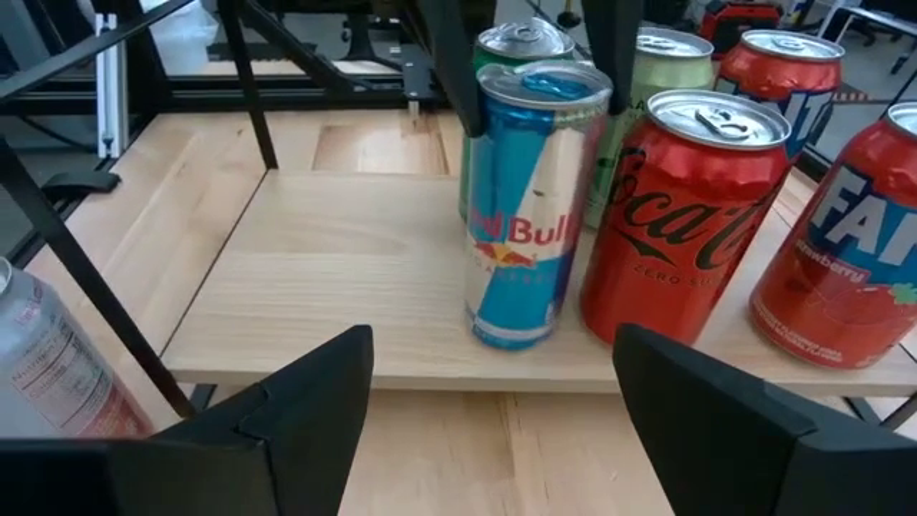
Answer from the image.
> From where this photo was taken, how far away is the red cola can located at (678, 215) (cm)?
18.5
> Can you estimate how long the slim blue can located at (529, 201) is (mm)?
140
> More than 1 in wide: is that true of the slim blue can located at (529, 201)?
yes
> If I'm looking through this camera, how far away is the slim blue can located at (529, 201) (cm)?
18.5
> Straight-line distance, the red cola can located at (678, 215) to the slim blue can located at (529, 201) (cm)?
6.0
